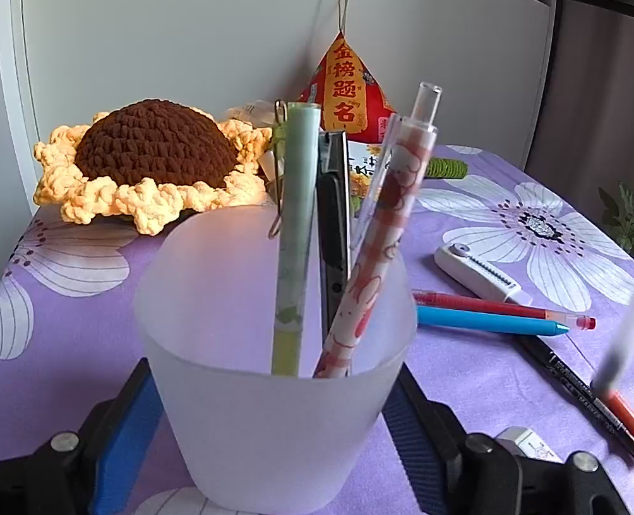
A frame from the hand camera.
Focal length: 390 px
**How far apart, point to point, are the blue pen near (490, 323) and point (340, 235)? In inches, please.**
approx 5.7 in

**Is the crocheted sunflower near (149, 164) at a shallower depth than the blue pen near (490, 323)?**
Nope.

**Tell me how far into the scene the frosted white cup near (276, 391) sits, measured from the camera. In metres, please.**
0.074 m.

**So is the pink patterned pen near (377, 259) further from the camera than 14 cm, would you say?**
Nope.

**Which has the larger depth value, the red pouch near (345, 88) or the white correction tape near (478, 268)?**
The red pouch, by depth.

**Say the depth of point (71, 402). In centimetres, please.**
Its depth is about 15.1 cm.

